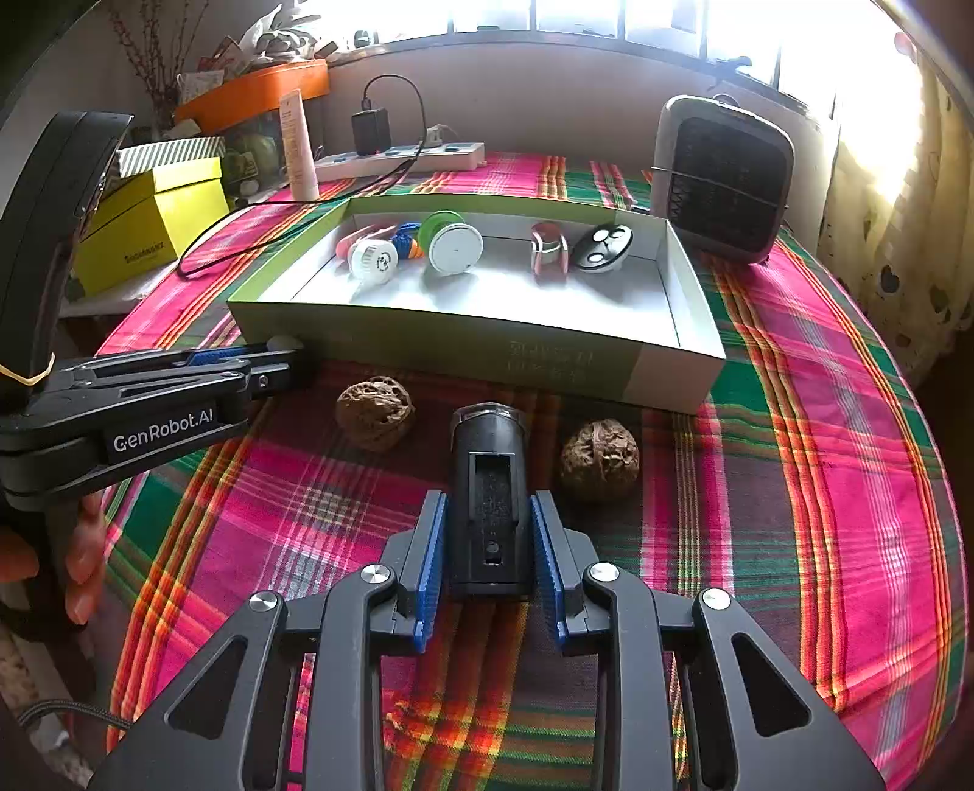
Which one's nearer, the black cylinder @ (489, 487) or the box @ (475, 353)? It's the black cylinder.
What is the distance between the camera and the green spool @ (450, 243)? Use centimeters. 20.6 cm.
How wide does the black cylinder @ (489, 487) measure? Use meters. Looks like 0.024 m.
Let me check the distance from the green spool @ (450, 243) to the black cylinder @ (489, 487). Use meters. Somewhere around 0.155 m.
